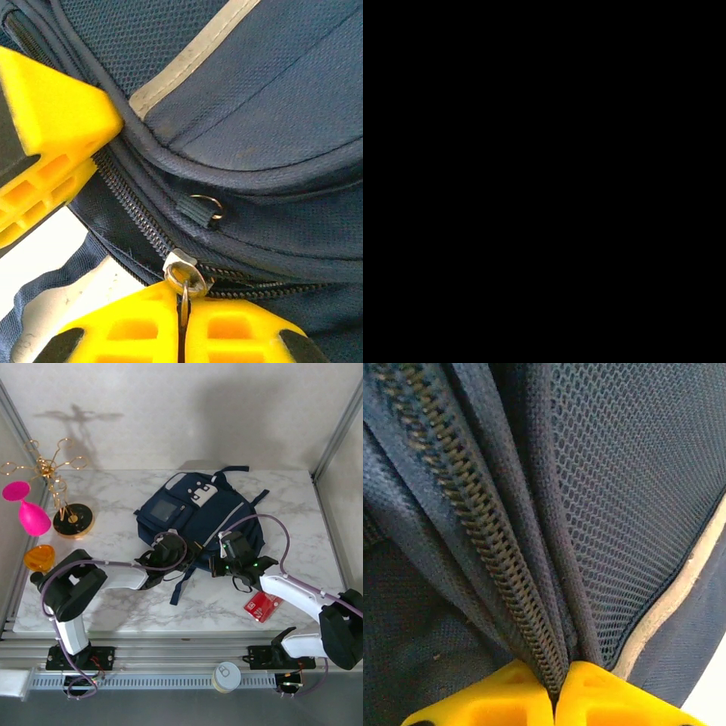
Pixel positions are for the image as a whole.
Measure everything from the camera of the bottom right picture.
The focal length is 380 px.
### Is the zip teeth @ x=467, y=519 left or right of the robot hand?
Confirmed: left.

